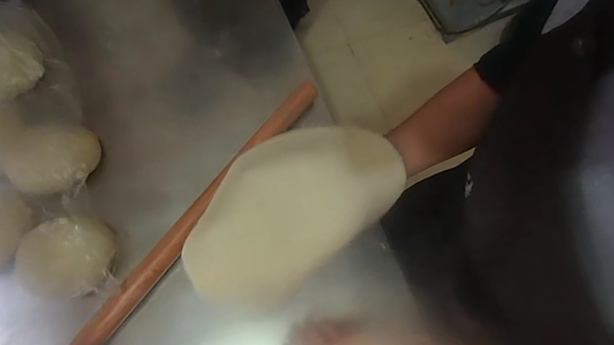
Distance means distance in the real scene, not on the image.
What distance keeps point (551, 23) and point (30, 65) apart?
67.6 cm

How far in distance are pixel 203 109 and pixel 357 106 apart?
3.317 ft

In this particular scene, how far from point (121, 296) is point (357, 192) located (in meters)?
0.343

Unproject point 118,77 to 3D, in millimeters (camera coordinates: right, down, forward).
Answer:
(-326, -164, 668)

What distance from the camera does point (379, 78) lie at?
5.292ft

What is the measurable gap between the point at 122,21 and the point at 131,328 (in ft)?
1.686

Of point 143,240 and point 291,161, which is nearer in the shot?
point 291,161

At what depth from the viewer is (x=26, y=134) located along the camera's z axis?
52.6 centimetres

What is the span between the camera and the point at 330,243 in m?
0.411

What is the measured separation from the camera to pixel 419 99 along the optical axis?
64.16 inches

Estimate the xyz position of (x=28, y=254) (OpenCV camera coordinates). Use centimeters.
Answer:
(-34.1, 10.0, 47.4)

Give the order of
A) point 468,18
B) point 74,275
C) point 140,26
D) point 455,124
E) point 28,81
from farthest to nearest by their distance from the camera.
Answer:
1. point 468,18
2. point 140,26
3. point 28,81
4. point 74,275
5. point 455,124

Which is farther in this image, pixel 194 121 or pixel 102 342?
pixel 194 121

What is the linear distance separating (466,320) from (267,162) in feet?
1.019

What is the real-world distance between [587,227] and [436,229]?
295 millimetres

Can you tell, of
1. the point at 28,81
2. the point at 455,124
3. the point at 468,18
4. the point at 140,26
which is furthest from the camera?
the point at 468,18

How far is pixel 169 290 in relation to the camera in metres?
0.530

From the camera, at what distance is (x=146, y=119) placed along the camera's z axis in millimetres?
660

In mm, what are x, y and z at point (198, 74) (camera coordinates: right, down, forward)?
(-195, -176, 697)

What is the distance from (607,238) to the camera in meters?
0.232

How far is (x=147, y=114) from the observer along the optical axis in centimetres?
66.4

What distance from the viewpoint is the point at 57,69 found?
618mm

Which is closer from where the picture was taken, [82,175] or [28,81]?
[82,175]
